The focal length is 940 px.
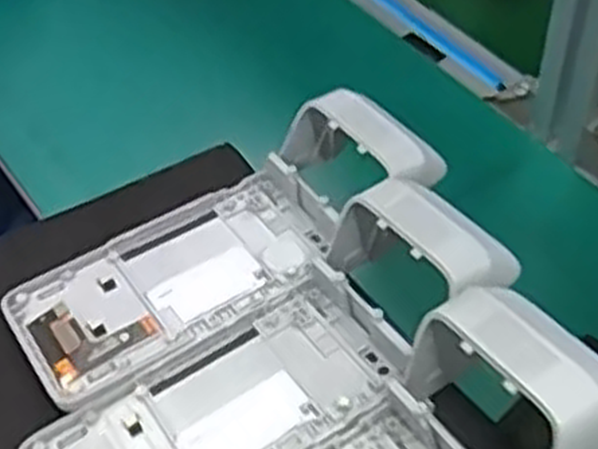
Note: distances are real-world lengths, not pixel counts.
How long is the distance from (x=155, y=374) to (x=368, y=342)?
10.0 cm

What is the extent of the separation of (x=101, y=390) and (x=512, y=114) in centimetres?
36.1

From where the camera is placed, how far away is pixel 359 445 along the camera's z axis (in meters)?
0.395

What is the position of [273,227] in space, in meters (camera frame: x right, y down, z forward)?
(-0.014, 0.002, 0.496)

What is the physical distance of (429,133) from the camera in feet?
2.097

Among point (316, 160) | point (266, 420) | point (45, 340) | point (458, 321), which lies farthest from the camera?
point (316, 160)

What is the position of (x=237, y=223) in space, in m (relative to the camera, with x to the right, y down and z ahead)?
(-0.033, 0.000, 0.499)

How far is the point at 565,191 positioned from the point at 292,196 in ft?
0.651

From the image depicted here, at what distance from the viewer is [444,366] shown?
405 millimetres

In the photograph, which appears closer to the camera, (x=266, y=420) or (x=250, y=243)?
(x=266, y=420)

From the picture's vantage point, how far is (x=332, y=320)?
44.9 centimetres

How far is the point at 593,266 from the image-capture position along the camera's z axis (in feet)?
1.932

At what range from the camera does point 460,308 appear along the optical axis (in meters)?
0.379

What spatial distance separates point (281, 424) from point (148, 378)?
0.070 m

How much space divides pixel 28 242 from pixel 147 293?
7.2cm

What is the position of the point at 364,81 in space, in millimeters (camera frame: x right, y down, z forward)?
(46, -101, 659)

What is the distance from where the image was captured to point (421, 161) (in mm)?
468

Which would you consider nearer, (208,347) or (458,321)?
(458,321)

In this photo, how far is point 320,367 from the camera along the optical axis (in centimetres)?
42.6

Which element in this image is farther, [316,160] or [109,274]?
[316,160]

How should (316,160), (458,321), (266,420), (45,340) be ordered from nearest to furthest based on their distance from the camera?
(458,321)
(266,420)
(45,340)
(316,160)

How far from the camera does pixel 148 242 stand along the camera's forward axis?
0.495 metres

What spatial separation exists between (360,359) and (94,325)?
0.129 m
